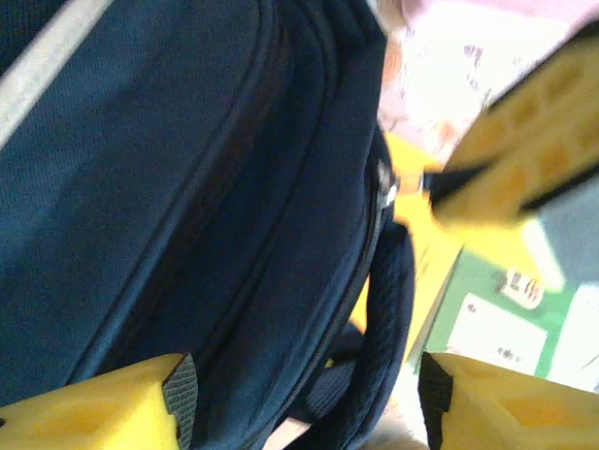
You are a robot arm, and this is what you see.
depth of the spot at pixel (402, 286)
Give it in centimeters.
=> 15.4 centimeters
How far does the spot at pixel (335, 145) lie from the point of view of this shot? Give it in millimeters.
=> 134 millimeters
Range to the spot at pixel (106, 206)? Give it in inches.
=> 4.6 inches
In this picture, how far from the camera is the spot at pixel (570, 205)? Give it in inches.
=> 3.6 inches
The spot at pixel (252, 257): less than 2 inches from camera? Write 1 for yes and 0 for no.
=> 0
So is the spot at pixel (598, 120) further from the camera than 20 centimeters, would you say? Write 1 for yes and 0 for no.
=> 0
